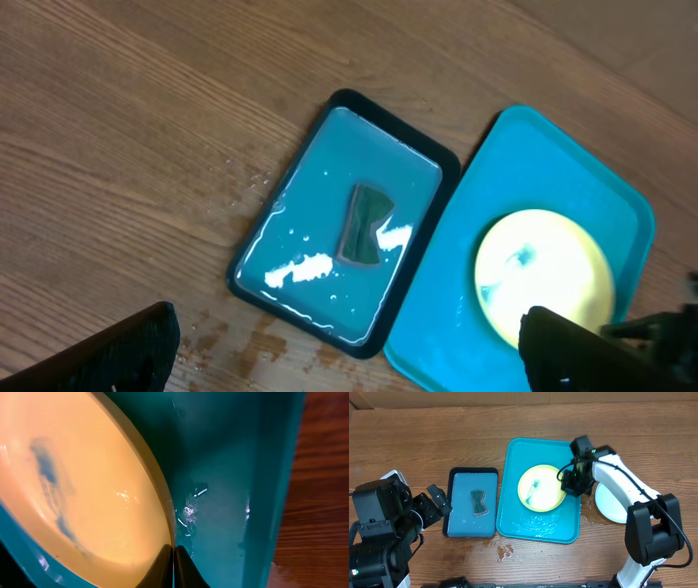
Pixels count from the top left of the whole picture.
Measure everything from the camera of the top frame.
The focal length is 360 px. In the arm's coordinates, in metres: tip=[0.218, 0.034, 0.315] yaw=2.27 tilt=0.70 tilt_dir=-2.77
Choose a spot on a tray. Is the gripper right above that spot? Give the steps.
Tray: pixel (458, 325)
Spot straight below the gripper: (273, 281)
Gap right in the picture ≈ 0.230 m
Gap up in the picture ≈ -0.055 m
Picture right, in the arm's axes = (cos(yaw), sin(yaw)) = (cos(2.27), sin(2.27)) = (-0.644, 0.765)
Picture up, in the arm's axes = (-sin(yaw), cos(yaw)) = (-0.765, -0.644)
Move = gap right × picture right + gap up × picture up = 0.230 × (-0.644, 0.765) + (-0.055) × (-0.765, -0.644) = (-0.106, 0.211) m
New position = tip + move = (0.218, 0.034) + (-0.106, 0.211) = (0.112, 0.245) m
Distance to move = √((-0.106)² + 0.211²) = 0.236 m
Lined up (within 0.02 m)? 0.236 ≥ 0.02, so no
